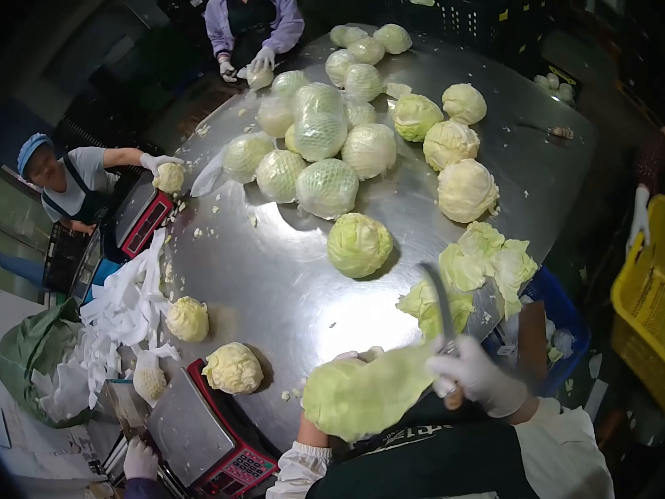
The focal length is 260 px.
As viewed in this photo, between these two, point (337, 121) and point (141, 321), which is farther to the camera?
point (141, 321)

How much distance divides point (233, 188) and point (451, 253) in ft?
2.164

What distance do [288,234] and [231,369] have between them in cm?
34.5

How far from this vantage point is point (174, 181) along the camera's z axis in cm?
74.8

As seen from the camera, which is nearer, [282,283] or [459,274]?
[459,274]

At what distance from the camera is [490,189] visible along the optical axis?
42.6 cm

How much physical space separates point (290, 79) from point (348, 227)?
62.9 centimetres

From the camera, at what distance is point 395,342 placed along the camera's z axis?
17.69 inches

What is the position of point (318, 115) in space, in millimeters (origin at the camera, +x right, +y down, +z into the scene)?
(-33, -299, 517)

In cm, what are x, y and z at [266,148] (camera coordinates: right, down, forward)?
(-18.0, -27.5, 64.5)

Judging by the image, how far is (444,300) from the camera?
0.261 meters

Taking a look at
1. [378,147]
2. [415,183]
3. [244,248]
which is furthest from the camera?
[244,248]

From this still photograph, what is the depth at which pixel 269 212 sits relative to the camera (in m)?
0.667

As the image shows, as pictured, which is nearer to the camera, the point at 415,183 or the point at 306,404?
the point at 306,404

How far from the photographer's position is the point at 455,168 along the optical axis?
0.434 m

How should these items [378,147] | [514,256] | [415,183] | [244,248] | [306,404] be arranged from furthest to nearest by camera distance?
[244,248], [415,183], [378,147], [514,256], [306,404]

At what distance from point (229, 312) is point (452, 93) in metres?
0.826

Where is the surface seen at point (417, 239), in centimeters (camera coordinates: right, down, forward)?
(17.9, -2.2, 52.1)

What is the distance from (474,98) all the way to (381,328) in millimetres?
609

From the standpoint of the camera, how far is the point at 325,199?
502 millimetres

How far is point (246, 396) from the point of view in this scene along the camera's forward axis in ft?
1.754

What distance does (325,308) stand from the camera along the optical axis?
0.530m

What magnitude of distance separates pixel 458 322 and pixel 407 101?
19.76 inches
